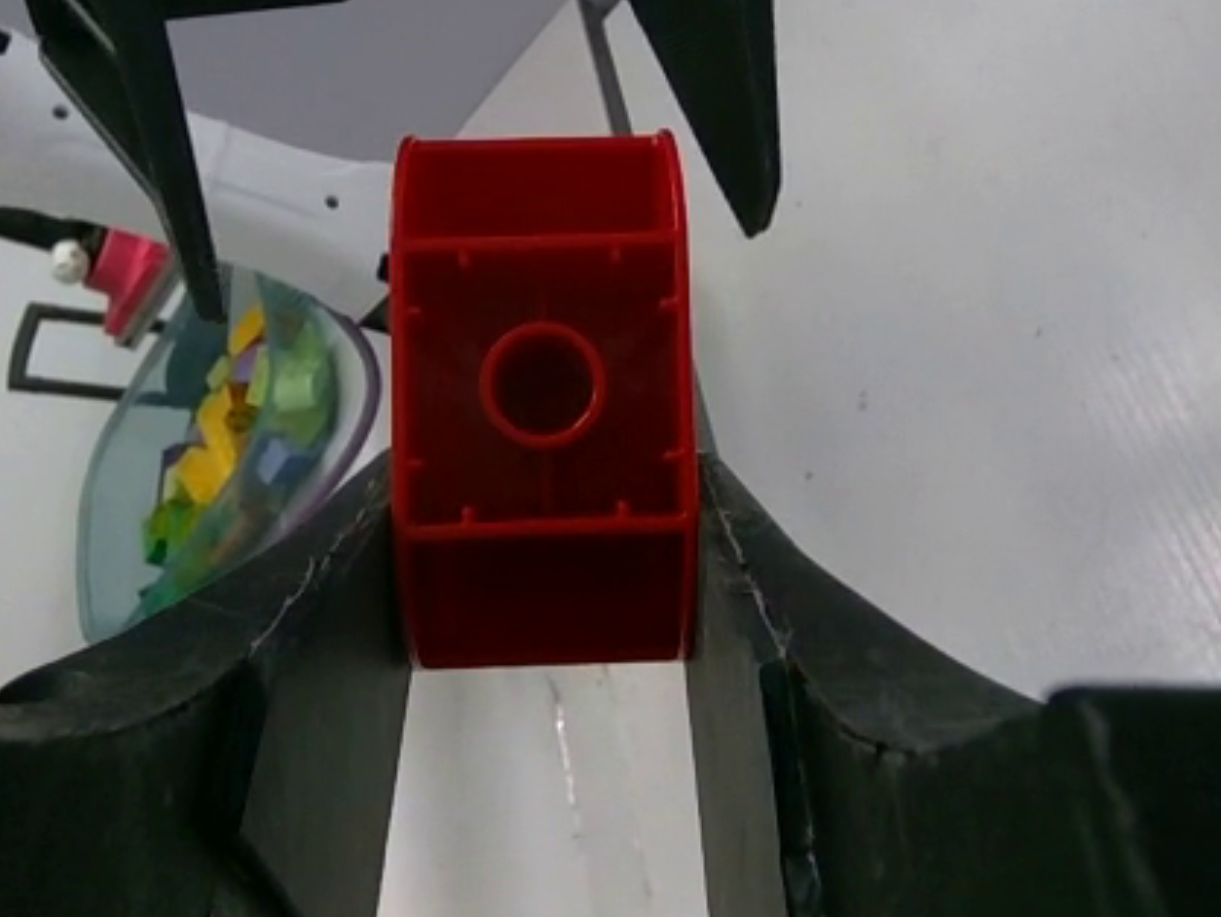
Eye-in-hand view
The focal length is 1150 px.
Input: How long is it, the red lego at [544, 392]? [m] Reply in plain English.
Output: Tip to tip, the red lego at [544, 392] measures about 0.058 m.
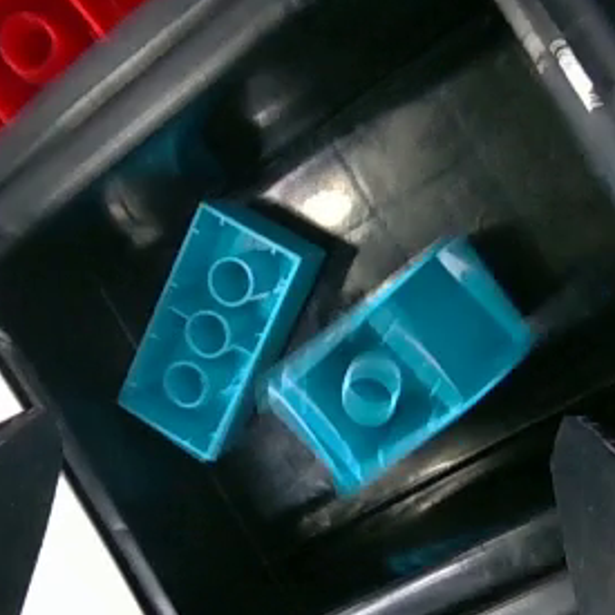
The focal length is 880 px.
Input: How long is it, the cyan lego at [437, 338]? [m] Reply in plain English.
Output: Tip to tip, the cyan lego at [437, 338] measures about 0.059 m.
